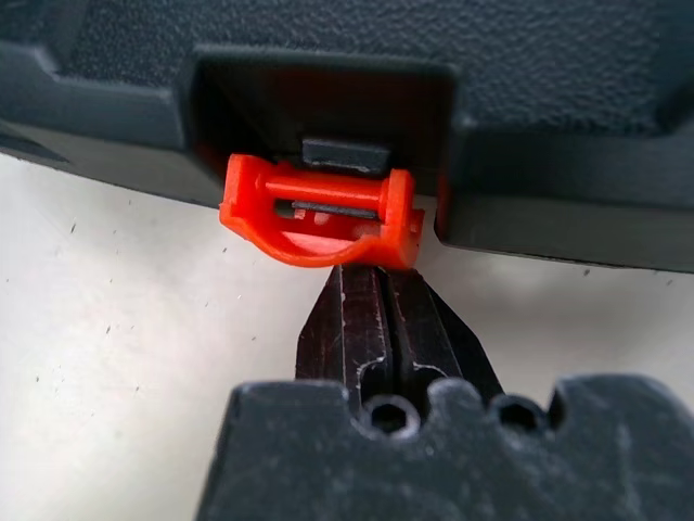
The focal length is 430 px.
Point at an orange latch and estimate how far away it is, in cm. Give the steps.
Location: (345, 219)
Opposite edges: (317, 266), (325, 173)
Span in the image = √((325 - 317)² + (266 - 173)²) = 93 px
Physical span ≈ 1.6 cm
Distance = focal length × physical span / span in the image = 430 × 1.6 / 93 = 7.4 cm
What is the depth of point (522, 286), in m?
0.100
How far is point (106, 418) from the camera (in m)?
0.113
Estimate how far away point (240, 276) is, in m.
0.112
